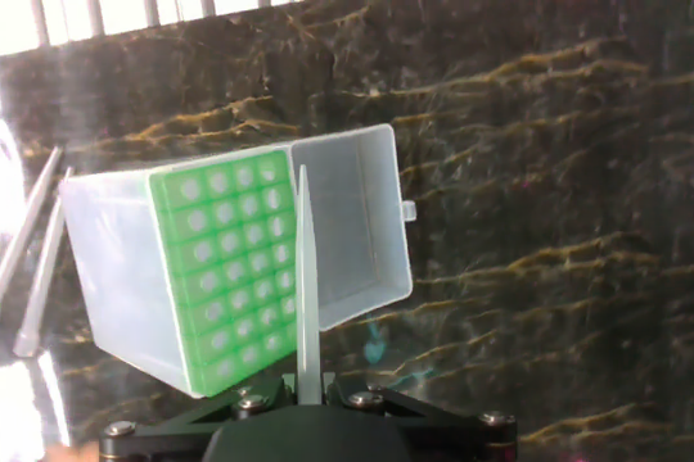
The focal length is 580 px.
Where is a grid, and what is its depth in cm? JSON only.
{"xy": [225, 203], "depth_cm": 30.4}
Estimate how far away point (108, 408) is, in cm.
46.8
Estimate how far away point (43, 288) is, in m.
0.45
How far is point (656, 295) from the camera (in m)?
0.46
